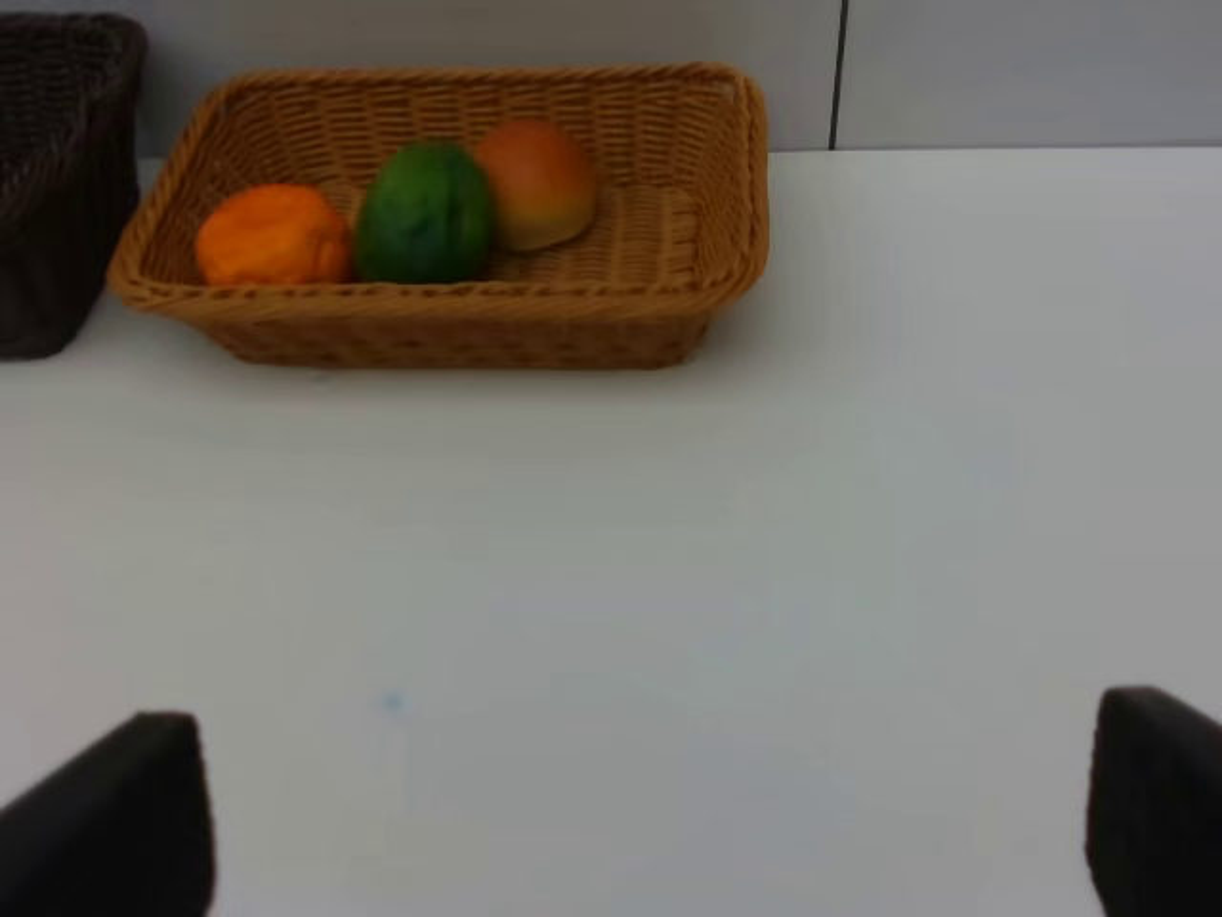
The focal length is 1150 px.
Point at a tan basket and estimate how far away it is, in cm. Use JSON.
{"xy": [459, 327], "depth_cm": 50.8}
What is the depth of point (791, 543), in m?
0.467
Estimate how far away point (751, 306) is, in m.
0.569
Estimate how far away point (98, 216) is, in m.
0.570
